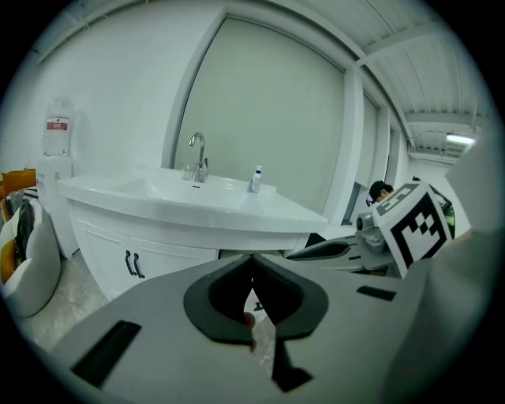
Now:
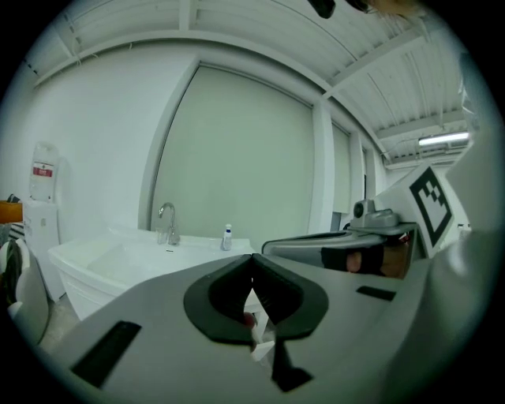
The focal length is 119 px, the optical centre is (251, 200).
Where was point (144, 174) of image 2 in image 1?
[172, 112]
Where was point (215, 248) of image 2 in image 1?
[243, 190]
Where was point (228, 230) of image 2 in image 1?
[258, 171]
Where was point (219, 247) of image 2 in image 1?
[247, 188]
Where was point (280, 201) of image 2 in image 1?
[306, 158]
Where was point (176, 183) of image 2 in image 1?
[203, 125]
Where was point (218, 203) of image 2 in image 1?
[245, 150]
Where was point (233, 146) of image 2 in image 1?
[265, 95]
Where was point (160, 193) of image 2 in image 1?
[186, 134]
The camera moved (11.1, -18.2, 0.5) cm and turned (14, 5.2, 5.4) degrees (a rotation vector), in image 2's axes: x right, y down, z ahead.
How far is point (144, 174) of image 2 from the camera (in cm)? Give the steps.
Match in image 1: (172, 112)
Lens distortion: too large to triangulate
Depth by eye: about 61.7 cm
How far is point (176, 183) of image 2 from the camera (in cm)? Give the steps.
Match in image 1: (203, 125)
Lens distortion: too large to triangulate
Depth by eye: about 81.1 cm
